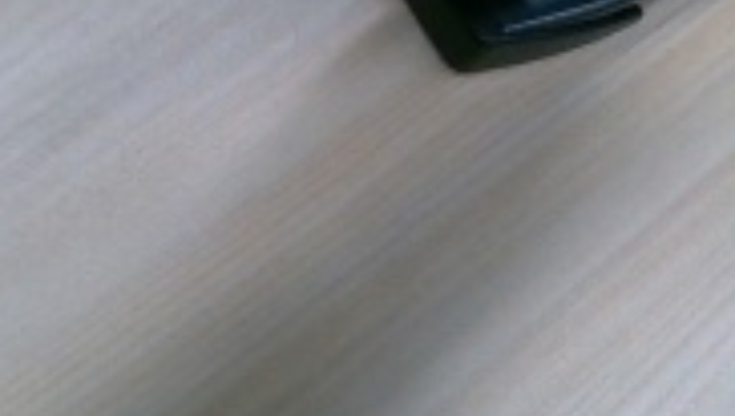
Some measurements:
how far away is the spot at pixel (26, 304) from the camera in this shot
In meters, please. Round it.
0.17

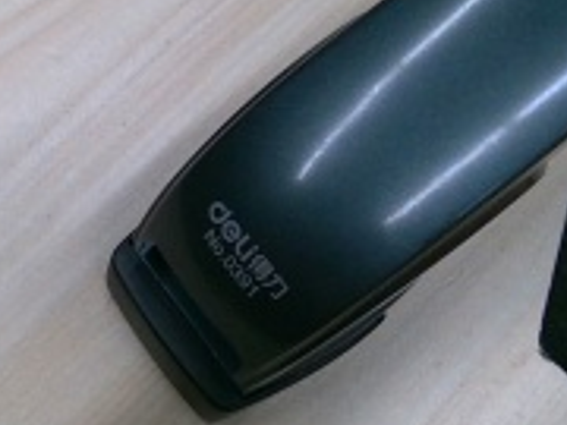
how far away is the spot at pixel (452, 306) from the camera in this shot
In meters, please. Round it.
0.18

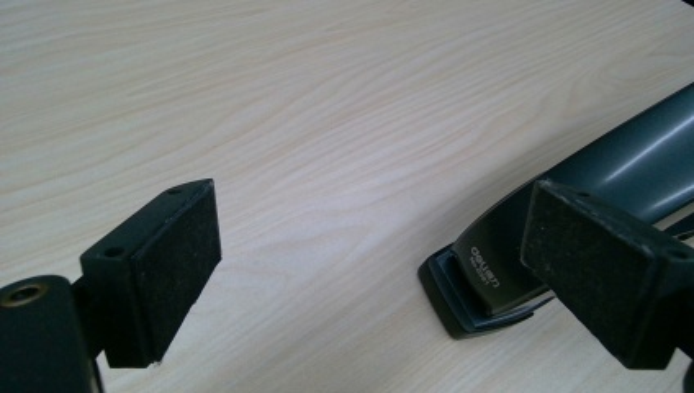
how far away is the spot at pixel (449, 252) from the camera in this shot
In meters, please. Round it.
0.20

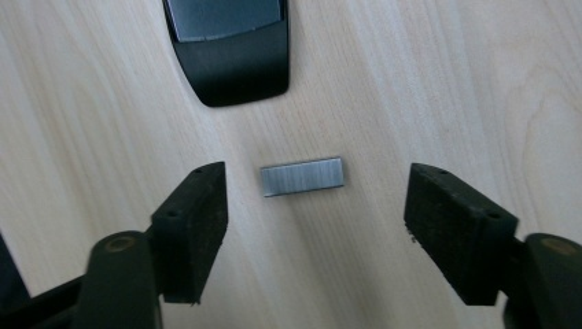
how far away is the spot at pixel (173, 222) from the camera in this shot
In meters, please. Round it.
0.07

